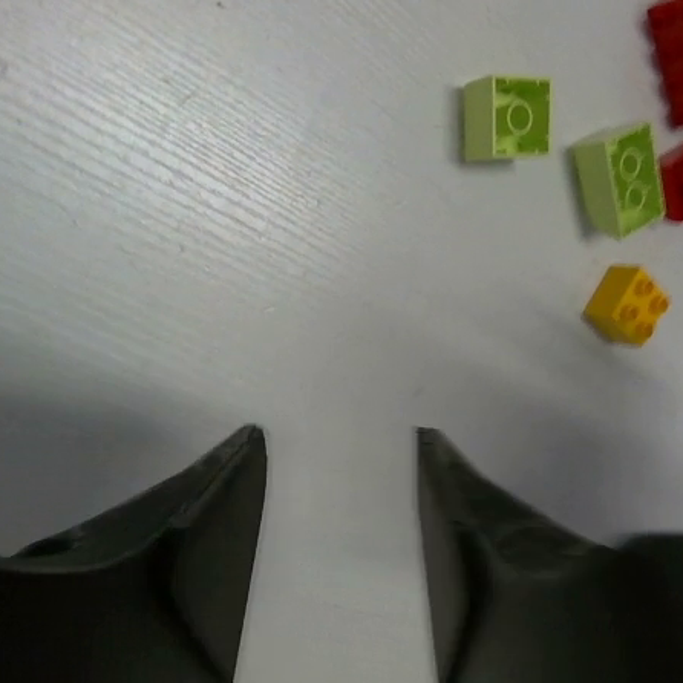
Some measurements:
If you swept your gaze across the photo from one side edge to the other, which edge, left or right, should you start from to reach the yellow-green lego at (x=506, y=107) as late as possible? left
If the yellow-orange lego at (x=625, y=310) tows the yellow-green lego at (x=506, y=107) behind it, which way is the pair heading in the image, right or left? right
Working up from the photo's lower edge, would the yellow-orange lego at (x=625, y=310) be met later than the yellow-green lego at (x=506, y=107)? no
